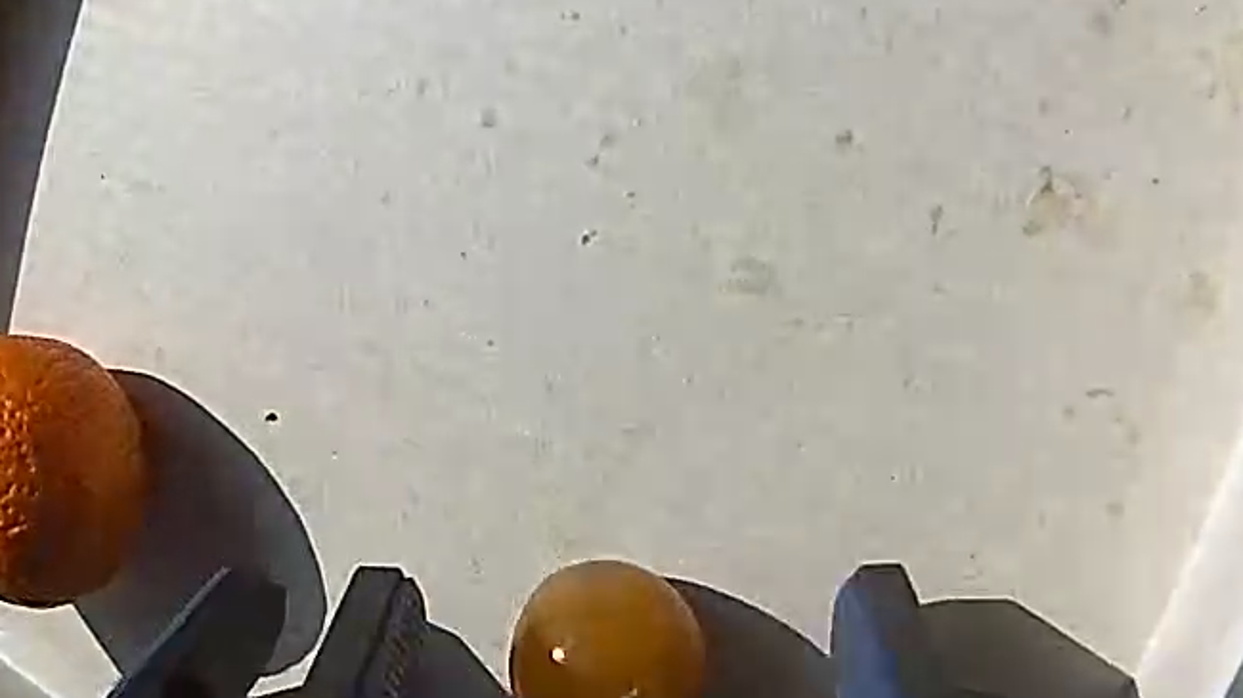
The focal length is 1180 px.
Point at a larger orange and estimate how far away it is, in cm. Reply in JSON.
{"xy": [31, 469], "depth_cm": 13.4}
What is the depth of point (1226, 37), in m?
0.115
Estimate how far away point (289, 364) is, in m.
0.151
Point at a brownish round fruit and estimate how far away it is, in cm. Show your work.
Pixel: (605, 668)
Opposite edges: (511, 687), (697, 625)
Span in the image = √((697 − 511)² + (687 − 625)²) = 196 px
Actual span ≈ 2.2 cm
Distance from the camera = focal length × actual span / span in the image = 1180 × 2.2 / 196 = 13.2 cm
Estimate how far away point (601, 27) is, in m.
0.136
